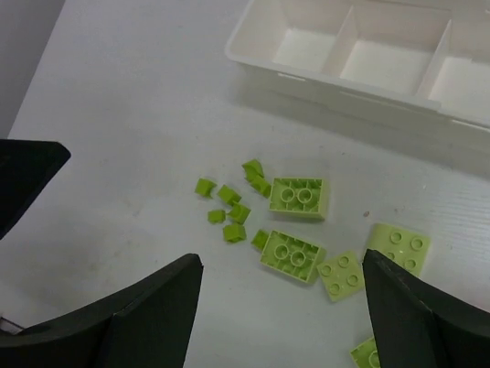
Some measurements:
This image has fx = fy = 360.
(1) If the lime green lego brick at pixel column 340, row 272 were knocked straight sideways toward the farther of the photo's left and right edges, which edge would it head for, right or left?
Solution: Left.
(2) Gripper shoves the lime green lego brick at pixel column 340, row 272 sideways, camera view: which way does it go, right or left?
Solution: Right.
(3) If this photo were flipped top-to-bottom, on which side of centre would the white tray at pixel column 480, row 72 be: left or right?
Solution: Right.
